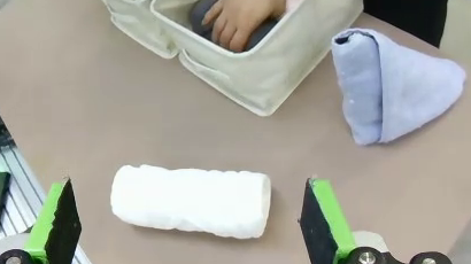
Would the white roll near 224,204 make it through a 110 mm-wide passage?
yes
Quick check: how far is the white roll near 224,204 from the light blue towel near 399,87? A rough figure will do.
around 250 mm
